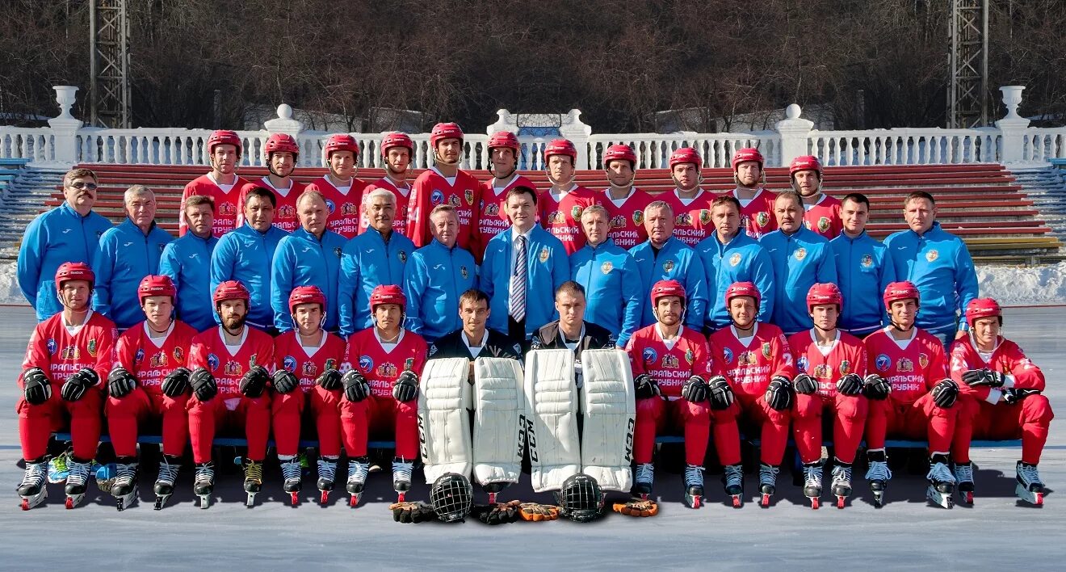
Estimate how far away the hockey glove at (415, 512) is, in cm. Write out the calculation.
Edge pixels: (391, 512), (435, 512)
Actual size ≈ 20.0 cm
Size in pixels = 435 - 391 = 44 px
Focal length ≈ 1160 px
Depth = focal length * actual size / size in pixels = 1160 * 20.0 / 44 = 527.3 cm
